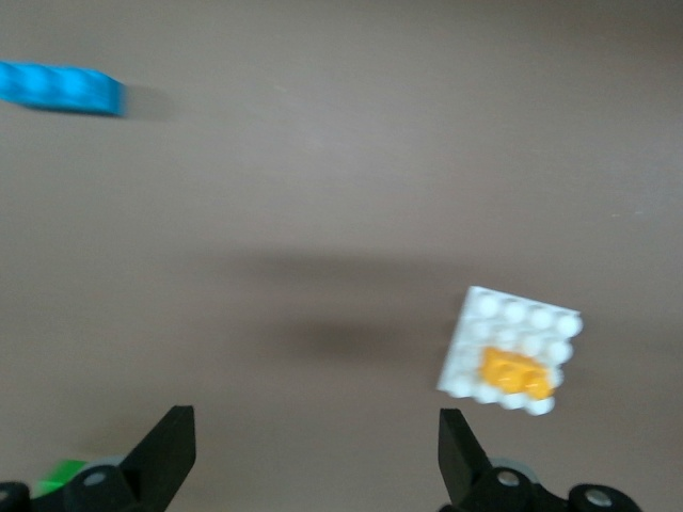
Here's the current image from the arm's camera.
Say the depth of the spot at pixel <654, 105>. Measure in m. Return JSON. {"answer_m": 0.443}
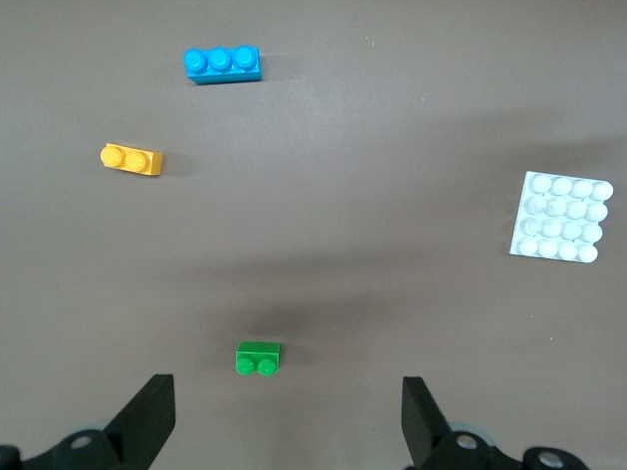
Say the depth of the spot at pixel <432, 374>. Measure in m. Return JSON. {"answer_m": 0.618}
